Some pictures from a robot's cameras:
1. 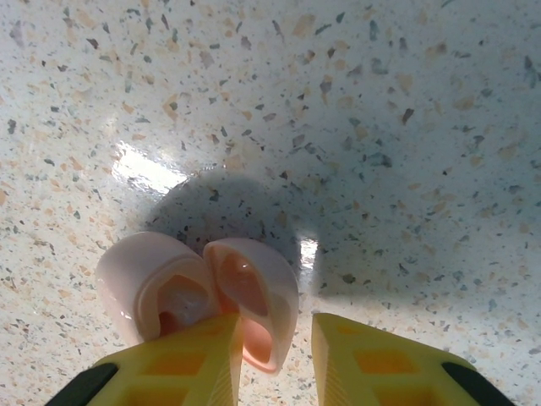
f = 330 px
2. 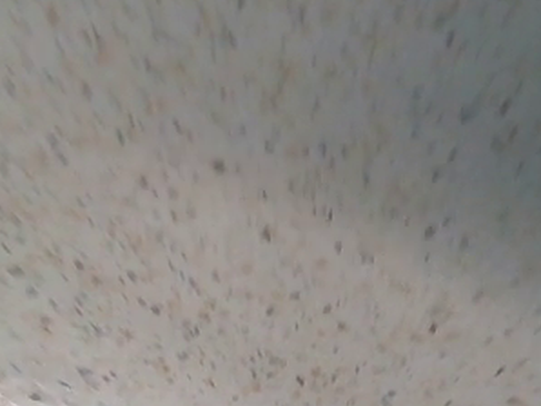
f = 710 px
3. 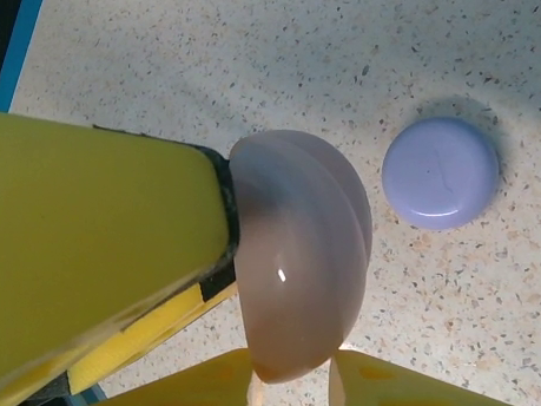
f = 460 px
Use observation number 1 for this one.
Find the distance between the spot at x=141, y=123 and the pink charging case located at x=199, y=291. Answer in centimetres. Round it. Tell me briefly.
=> It's about 5 cm.
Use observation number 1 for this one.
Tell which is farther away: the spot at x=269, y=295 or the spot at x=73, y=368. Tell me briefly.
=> The spot at x=73, y=368 is the more distant one.
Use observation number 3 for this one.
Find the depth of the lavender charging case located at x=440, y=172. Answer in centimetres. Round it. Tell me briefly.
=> Roughly 19 cm from the viewpoint.
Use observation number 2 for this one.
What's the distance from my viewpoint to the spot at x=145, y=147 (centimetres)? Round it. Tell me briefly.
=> 21 cm, roughly.
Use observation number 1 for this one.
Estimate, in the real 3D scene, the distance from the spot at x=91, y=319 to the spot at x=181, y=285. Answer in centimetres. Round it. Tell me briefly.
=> My estimate is 6 cm.
